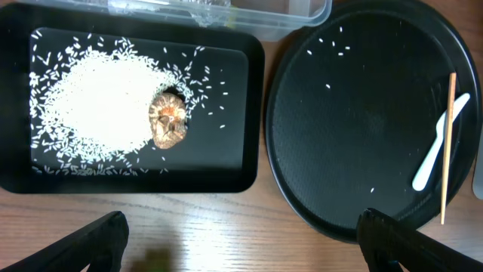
For the fingertips to be even with the shallow black rectangular tray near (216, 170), the arm must advance 7.9 inches.
Compared with the fingertips, the shallow black rectangular tray sits off to the side by 1.4 inches left.
